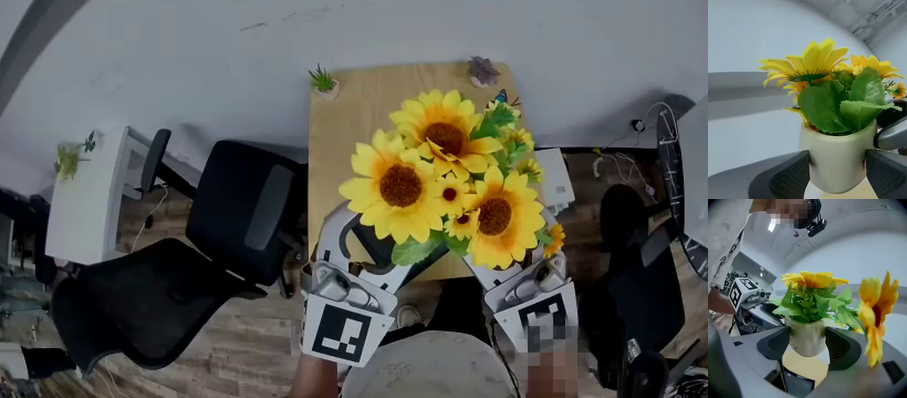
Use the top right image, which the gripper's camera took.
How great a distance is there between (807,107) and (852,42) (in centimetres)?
217.3

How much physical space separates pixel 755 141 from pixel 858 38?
10.274 feet

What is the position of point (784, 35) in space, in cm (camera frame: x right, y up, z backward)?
(-20.1, 48.8, -73.1)

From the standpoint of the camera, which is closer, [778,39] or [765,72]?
[765,72]

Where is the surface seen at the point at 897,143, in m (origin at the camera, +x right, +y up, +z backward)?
(0.092, -0.049, -0.073)

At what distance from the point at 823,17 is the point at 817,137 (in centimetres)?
200.1

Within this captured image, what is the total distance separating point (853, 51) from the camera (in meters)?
1.440

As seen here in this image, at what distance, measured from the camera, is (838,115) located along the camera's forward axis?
86 millimetres

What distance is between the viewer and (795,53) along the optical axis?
697 mm

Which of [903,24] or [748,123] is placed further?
[903,24]

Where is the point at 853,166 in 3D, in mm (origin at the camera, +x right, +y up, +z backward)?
(41, -66, -79)

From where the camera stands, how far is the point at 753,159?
0.452 meters

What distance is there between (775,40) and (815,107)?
73.5cm

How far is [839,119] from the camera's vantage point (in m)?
0.085

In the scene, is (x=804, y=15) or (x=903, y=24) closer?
(x=804, y=15)

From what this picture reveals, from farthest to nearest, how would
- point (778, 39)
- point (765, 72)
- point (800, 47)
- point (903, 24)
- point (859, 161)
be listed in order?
1. point (903, 24)
2. point (800, 47)
3. point (778, 39)
4. point (765, 72)
5. point (859, 161)

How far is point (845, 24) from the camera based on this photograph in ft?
6.389

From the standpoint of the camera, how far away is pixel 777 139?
550 millimetres

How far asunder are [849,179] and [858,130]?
0.186 ft

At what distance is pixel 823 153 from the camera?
0.083 meters

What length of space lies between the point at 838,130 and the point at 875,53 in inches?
132.85

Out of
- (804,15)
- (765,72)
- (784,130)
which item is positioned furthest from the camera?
(804,15)

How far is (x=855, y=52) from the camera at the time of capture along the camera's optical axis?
1486mm
